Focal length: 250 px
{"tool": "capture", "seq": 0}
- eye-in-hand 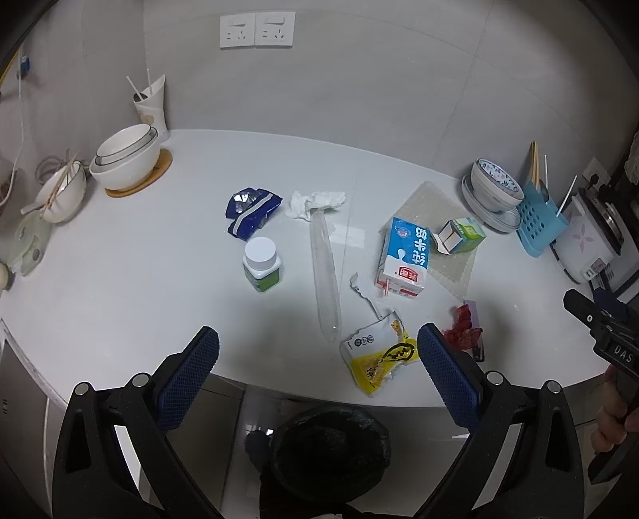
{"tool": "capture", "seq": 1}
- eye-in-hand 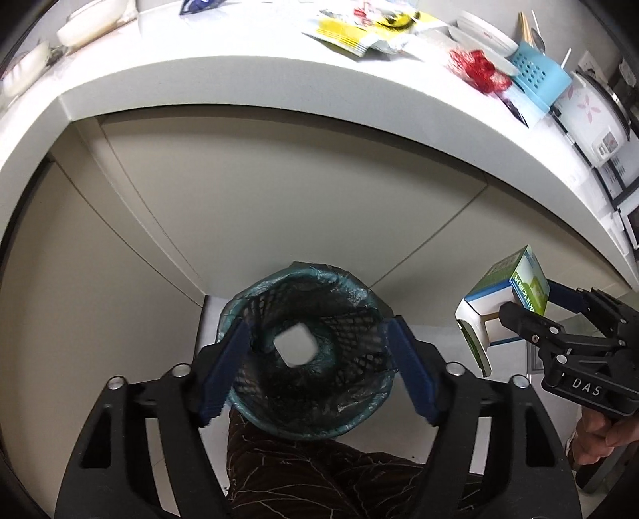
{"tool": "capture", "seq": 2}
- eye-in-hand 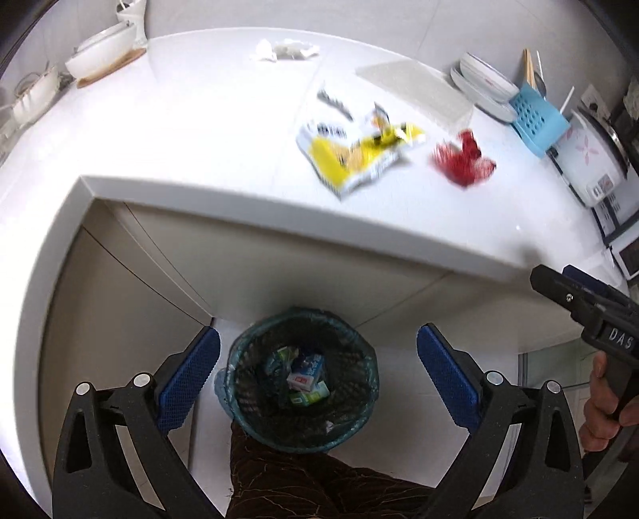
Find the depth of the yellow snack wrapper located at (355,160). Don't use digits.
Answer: Seven inches.
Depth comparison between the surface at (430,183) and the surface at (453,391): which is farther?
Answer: The surface at (430,183).
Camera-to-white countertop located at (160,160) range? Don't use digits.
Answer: Six inches.
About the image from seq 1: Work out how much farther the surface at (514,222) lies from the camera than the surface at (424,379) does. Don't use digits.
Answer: Six inches.
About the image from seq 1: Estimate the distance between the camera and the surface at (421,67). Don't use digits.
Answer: Five inches.
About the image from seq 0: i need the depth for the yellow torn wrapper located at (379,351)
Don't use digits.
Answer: Eleven inches.
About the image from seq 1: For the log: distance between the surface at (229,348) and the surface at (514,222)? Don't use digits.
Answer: Twelve inches.
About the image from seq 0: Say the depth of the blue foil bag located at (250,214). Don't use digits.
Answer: Fourteen inches.
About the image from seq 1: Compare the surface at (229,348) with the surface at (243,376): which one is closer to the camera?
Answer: The surface at (229,348).
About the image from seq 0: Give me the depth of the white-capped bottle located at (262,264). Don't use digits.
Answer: Eleven inches.
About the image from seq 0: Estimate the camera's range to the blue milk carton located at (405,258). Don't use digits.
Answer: Thirteen inches.
